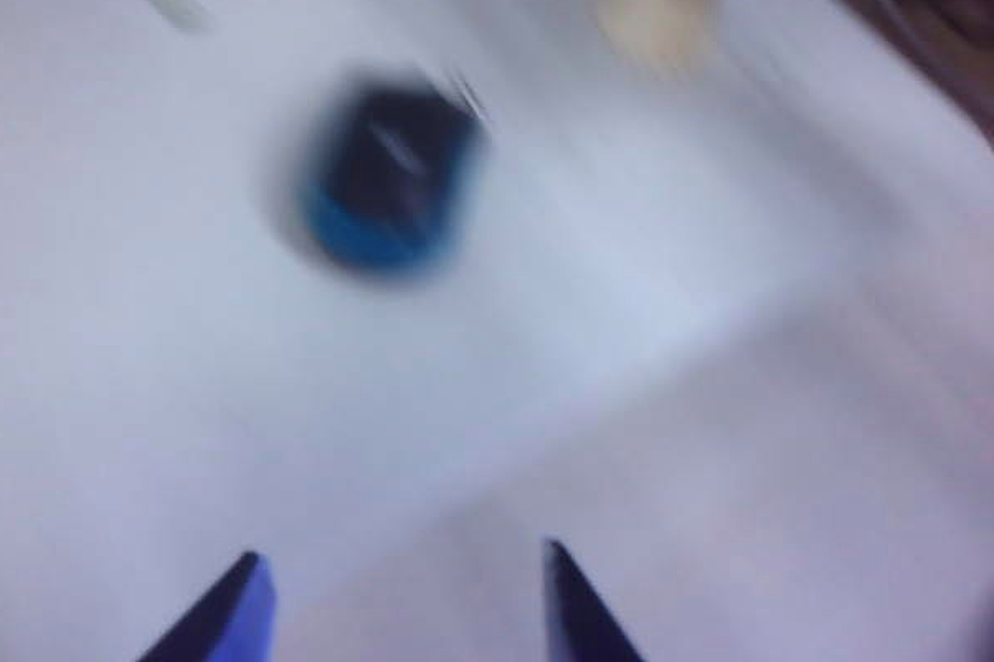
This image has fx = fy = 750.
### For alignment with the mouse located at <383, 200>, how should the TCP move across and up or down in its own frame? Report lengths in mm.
Left by 25 millimetres / down by 25 millimetres

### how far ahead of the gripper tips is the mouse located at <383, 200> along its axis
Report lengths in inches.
6.7 inches

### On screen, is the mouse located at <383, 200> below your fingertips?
No

